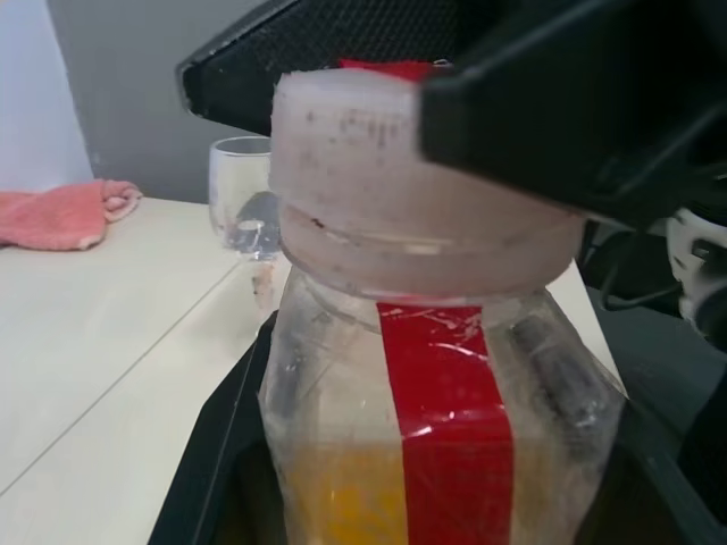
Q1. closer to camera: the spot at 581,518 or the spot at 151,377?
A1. the spot at 581,518

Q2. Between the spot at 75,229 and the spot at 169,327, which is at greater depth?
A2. the spot at 75,229

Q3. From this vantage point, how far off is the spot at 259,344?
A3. 7.3cm

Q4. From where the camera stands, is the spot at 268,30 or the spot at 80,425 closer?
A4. the spot at 268,30

